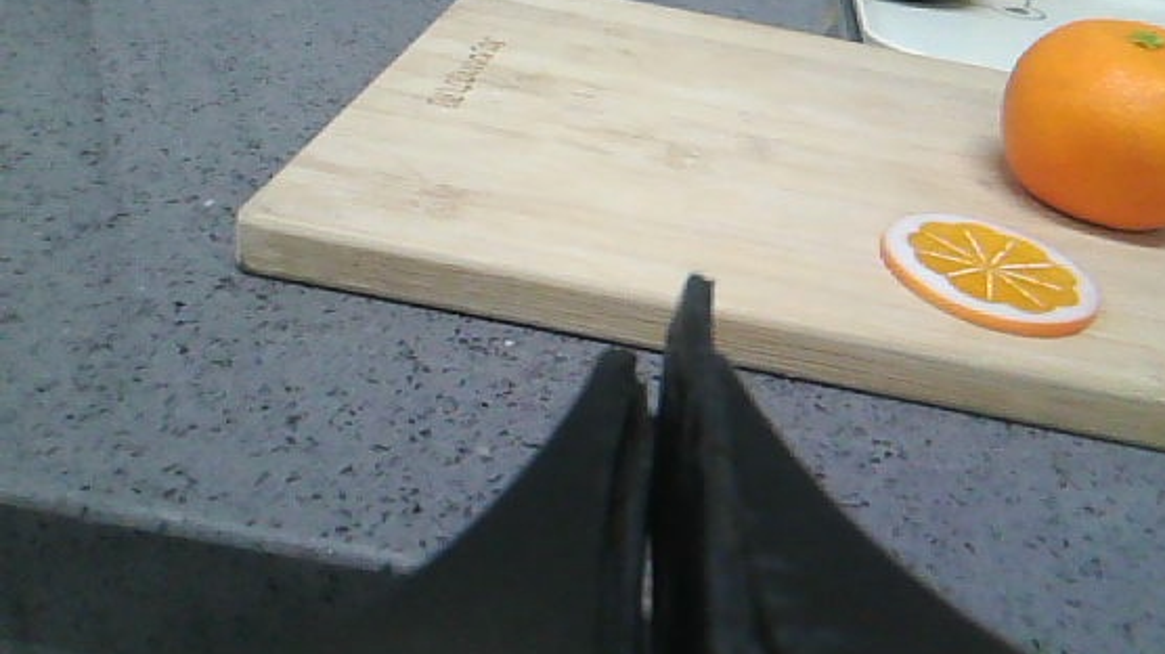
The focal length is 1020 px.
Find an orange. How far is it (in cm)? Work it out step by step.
Position in the image: (1128, 122)
Opposite edges: (1100, 222), (1154, 26)
Span in the image = √((1154 − 1100)² + (222 − 26)²) = 203 px
Actual span ≈ 6.6 cm
Distance from the camera = focal length × actual span ÷ span in the image = 1020 × 6.6 ÷ 203 = 33.2 cm
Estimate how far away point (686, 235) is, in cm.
28.3
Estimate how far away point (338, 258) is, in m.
0.256
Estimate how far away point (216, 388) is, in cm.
22.2
